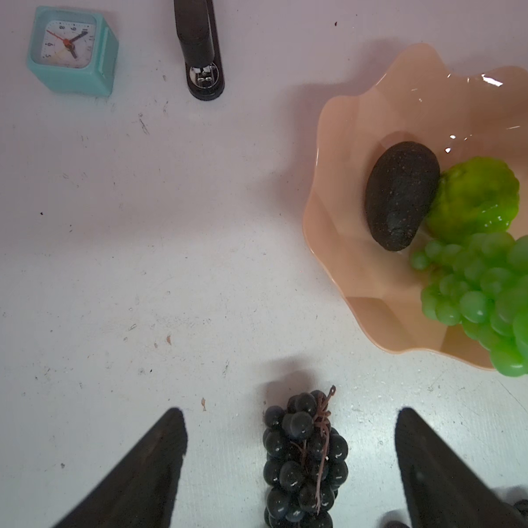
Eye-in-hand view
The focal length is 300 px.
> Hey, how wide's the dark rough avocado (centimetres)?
About 5.6 cm.
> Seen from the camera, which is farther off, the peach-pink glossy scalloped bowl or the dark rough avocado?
The peach-pink glossy scalloped bowl.
